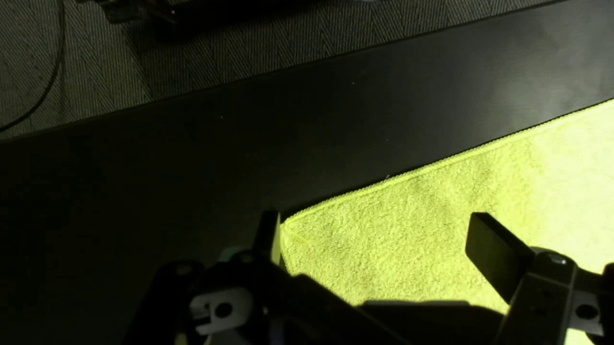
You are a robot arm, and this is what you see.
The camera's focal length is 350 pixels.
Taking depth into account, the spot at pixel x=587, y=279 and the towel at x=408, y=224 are 6.6 in apart.
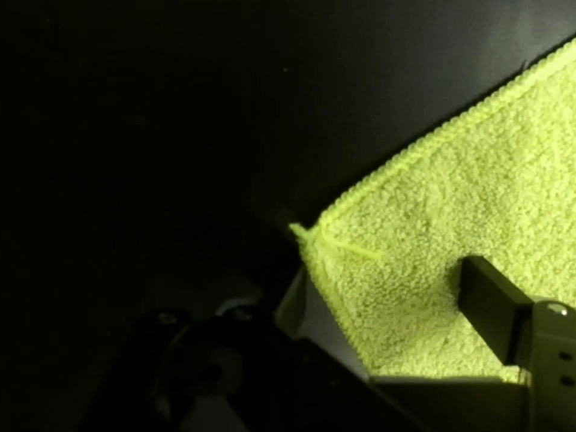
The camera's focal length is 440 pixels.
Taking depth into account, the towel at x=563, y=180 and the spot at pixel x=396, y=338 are 3.3 in apart.
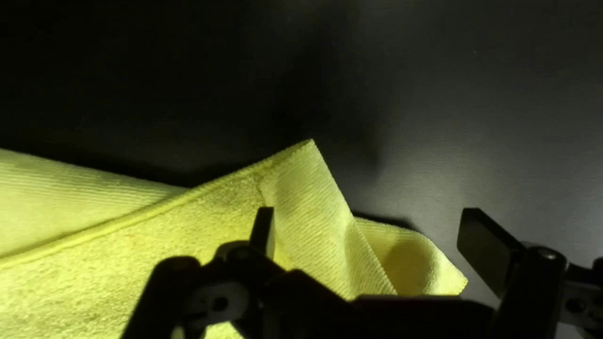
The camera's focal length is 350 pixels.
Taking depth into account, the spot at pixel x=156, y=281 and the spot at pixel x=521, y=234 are 8.7 in apart.
